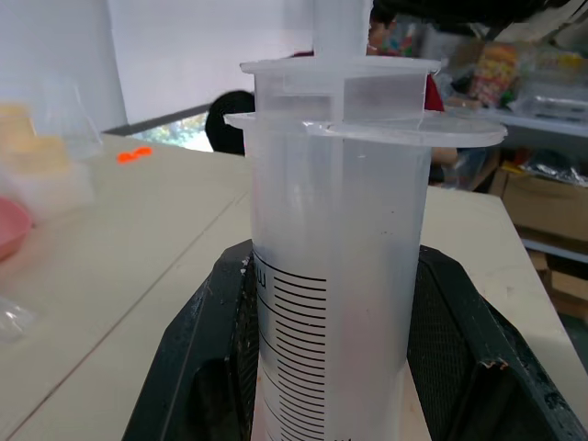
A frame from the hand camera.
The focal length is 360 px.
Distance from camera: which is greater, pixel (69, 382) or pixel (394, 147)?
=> pixel (69, 382)
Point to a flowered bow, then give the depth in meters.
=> not in this picture
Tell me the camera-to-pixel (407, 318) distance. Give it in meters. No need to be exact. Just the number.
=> 0.08
